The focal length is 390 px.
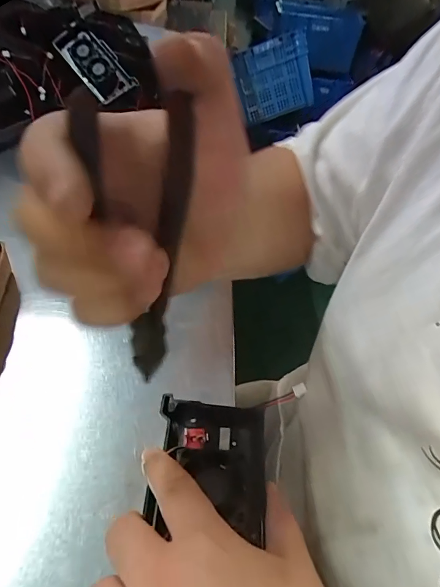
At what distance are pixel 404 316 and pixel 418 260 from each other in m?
0.034

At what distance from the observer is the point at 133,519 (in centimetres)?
19.3

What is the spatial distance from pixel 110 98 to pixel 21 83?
0.441ft

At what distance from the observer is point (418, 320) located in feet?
0.708

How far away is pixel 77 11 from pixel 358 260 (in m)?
0.672

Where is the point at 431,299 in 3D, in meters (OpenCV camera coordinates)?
(0.116, 0.004, 0.213)

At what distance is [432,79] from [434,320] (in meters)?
0.141

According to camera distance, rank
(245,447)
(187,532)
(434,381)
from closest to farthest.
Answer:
1. (187,532)
2. (434,381)
3. (245,447)

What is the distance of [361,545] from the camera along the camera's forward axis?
0.740 feet

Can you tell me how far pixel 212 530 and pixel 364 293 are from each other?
17.2 cm

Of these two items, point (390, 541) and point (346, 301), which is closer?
point (390, 541)

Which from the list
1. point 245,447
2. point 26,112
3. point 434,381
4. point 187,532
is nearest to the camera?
point 187,532

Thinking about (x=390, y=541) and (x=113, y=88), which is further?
(x=113, y=88)

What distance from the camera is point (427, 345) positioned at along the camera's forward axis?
0.685 feet

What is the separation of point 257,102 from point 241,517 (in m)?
1.950

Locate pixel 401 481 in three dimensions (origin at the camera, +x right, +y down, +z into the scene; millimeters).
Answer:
(105, 109, 223)

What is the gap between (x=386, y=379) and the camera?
0.233 metres

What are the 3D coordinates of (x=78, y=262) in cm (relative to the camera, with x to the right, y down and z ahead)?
(-4.8, -1.1, 13.2)

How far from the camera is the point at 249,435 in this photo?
23.4 centimetres

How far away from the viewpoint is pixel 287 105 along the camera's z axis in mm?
1793

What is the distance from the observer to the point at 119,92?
64.5 centimetres

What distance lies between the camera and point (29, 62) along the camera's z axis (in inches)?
23.37

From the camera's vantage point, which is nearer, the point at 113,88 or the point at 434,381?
the point at 434,381
